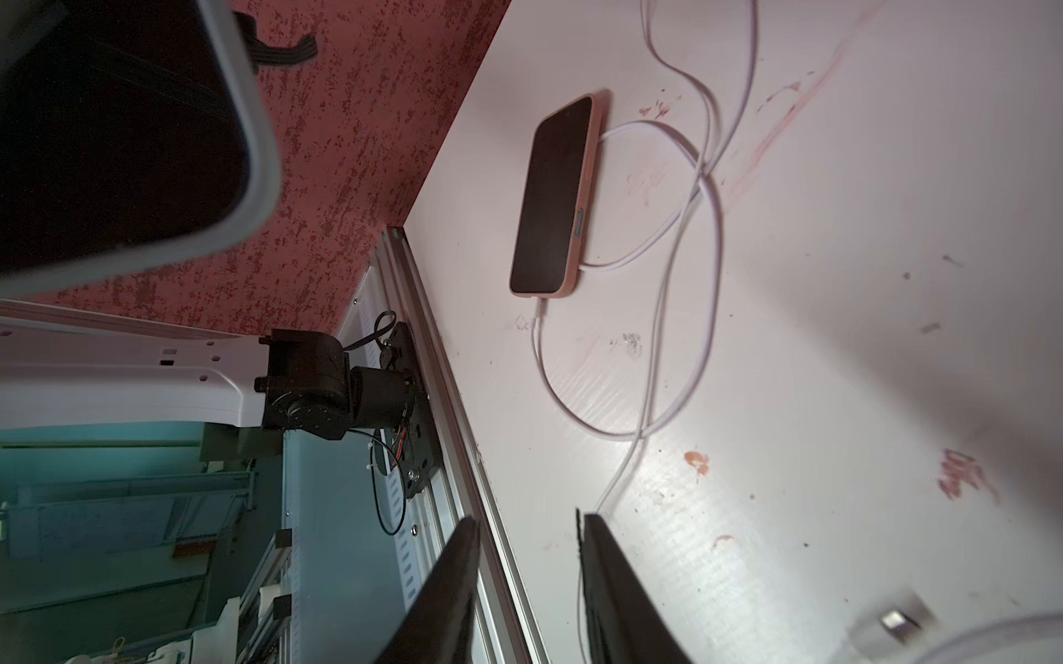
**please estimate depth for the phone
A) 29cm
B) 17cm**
A

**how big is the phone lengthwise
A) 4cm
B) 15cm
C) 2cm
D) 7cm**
B

